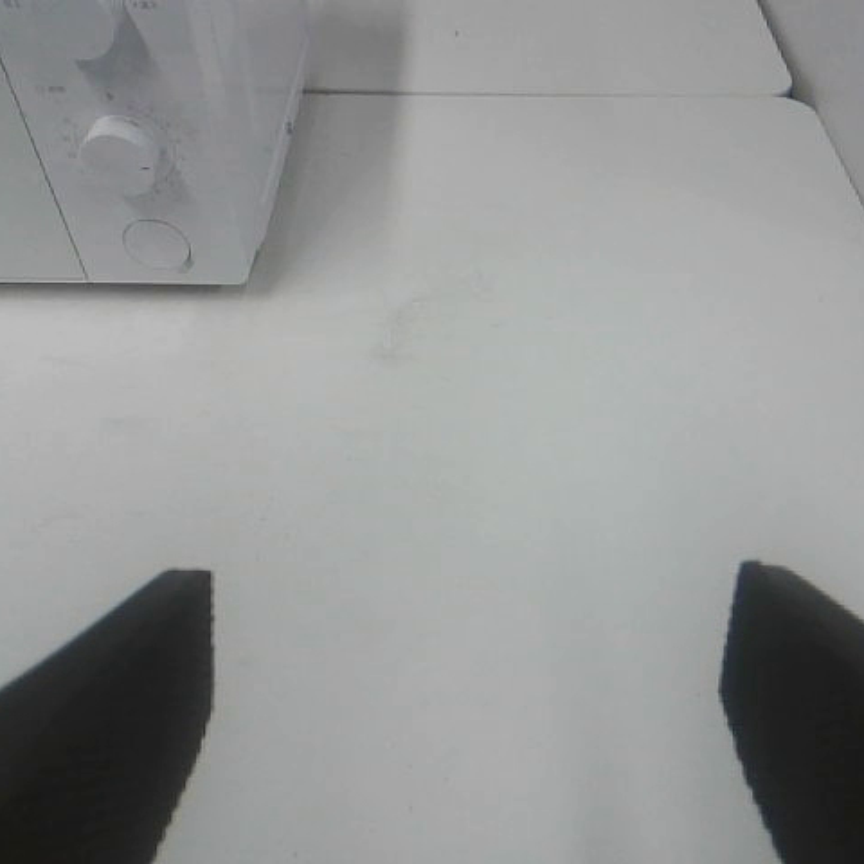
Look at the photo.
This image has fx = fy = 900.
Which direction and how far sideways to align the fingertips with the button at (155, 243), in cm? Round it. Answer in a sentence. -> The TCP must translate sideways to align with the button at (155, 243), by 17 cm to the left.
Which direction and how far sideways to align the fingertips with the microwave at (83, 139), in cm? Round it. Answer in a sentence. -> The TCP must translate sideways to align with the microwave at (83, 139), by 19 cm to the left.
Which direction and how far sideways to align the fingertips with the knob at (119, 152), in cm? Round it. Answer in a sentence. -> The TCP must translate sideways to align with the knob at (119, 152), by 16 cm to the left.
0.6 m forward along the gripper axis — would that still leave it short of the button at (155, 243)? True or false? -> false
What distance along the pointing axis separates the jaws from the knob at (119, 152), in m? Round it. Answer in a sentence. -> Depth-wise, along the approach, the knob at (119, 152) lies in front of the fingers by 0.36 m.
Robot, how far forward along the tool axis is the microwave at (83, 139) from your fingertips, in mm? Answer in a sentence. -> The gripper's remaining advance to be level with the microwave at (83, 139) is 373 mm.
